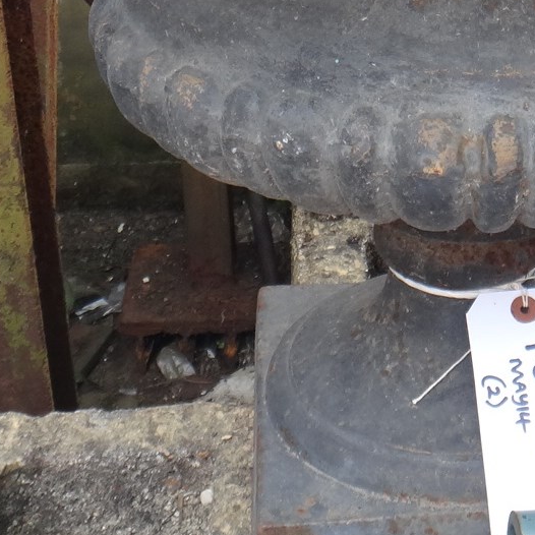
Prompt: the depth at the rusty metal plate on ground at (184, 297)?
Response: ~1.516 metres

